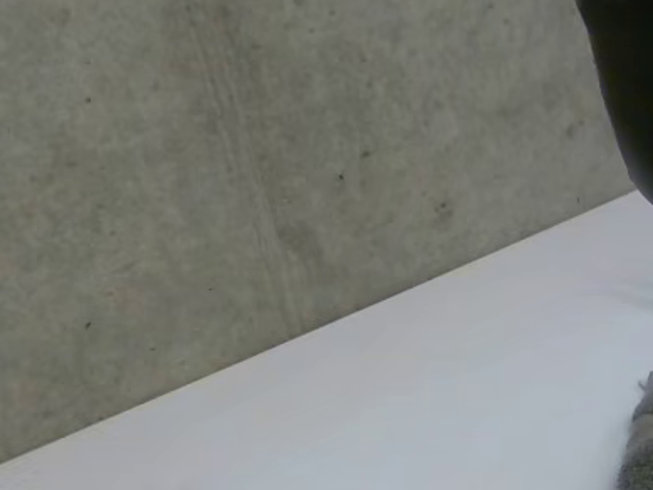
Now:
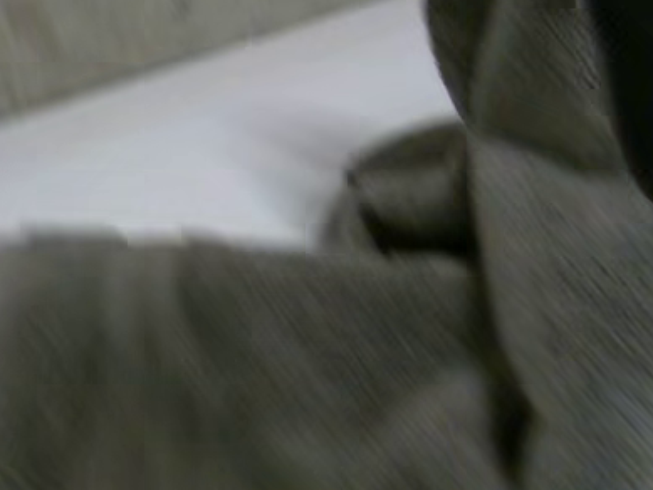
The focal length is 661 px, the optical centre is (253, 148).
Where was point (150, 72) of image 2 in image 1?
[415, 283]
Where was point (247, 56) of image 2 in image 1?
[519, 261]
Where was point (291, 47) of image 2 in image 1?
[567, 249]
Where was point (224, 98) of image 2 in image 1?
[517, 322]
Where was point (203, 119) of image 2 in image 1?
[507, 354]
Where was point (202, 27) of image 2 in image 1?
[464, 231]
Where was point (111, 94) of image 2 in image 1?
[382, 311]
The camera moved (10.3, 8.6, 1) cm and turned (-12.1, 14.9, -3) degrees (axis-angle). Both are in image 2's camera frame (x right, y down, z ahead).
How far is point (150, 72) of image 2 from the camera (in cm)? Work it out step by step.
In image 1: (415, 283)
Lens distortion: small
Corrected for the turn = (415, 283) rotated by (12.1, -14.9, 3) degrees = (235, 143)
Parallax in x = 235 - 150 = 85 px
Pixels from centre = 235 - 253 = -18 px
Depth = (focal length * move right - pixels from centre * move ahead) / parallax = (661 * 10.3 - (-18) * 1) / 85 = (6808.3 - (-18)) / 85 = 6826.3 / 85 = 80.3 cm
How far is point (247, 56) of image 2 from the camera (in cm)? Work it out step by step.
In image 1: (519, 261)
Lens distortion: small
Corrected for the turn = (519, 261) rotated by (12.1, -14.9, 3) degrees = (329, 125)
Parallax in x = 329 - 247 = 82 px
Pixels from centre = 329 - 253 = 76 px
Depth = (focal length * move right - pixels from centre * move ahead) / parallax = (661 * 10.3 - 76 * 1) / 82 = (6808.3 - 76) / 82 = 6732.3 / 82 = 82.1 cm
